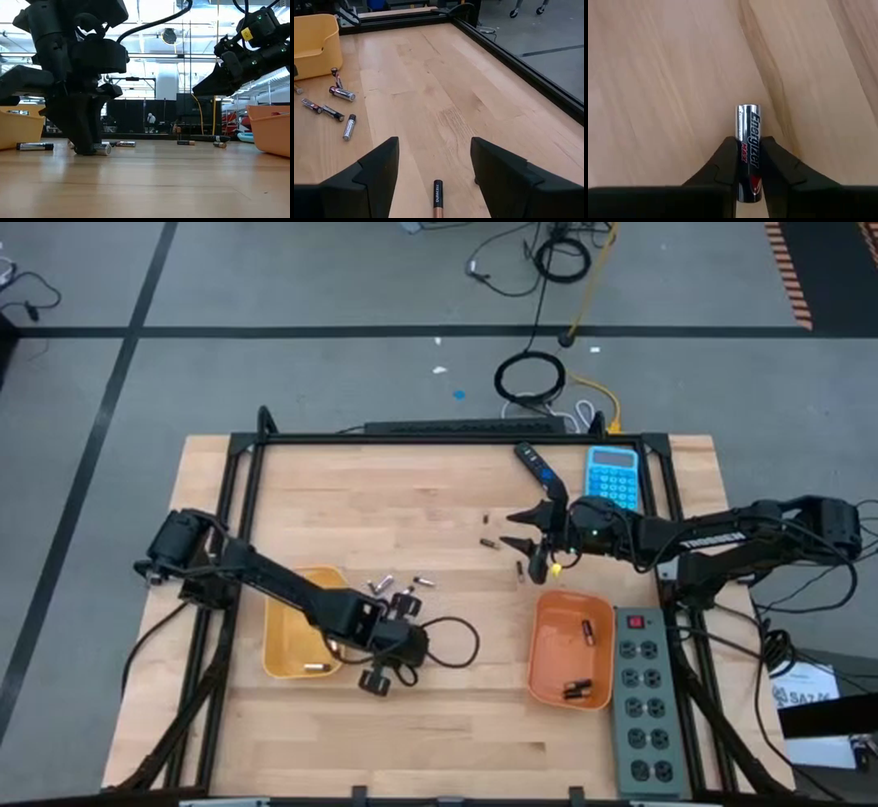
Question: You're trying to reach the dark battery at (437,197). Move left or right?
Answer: Pretty sure it's right.

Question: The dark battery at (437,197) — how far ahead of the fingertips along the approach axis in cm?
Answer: That'd be 6.7 centimetres.

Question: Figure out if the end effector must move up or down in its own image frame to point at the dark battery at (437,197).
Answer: Needs to go down.

